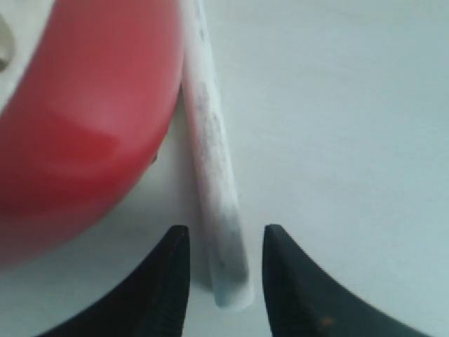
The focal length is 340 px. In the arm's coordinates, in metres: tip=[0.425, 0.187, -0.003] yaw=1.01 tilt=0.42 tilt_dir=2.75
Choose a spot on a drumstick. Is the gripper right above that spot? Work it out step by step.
Drumstick: at (225, 245)
Going straight down, the gripper lands at: (228, 247)
Error right in the image ≈ -0.001 m
Error up in the image ≈ 0.001 m
Image right, in the arm's axes = (cos(yaw), sin(yaw)) = (cos(1.01), sin(1.01)) = (0.532, 0.847)
Image up, in the arm's axes = (-sin(yaw), cos(yaw)) = (-0.847, 0.532)
Move = error right × image right + error up × image up = -0.001 × (0.532, 0.847) + 0.001 × (-0.847, 0.532) = (-0.001, 0.000) m
Target = tip + move = (0.425, 0.187) + (-0.001, 0.000) = (0.424, 0.187) m
Length of the move = √((-0.001)² + 0.000²) = 0.001 m
Lined up (within 0.02 m)? 0.001 < 0.02, so yes
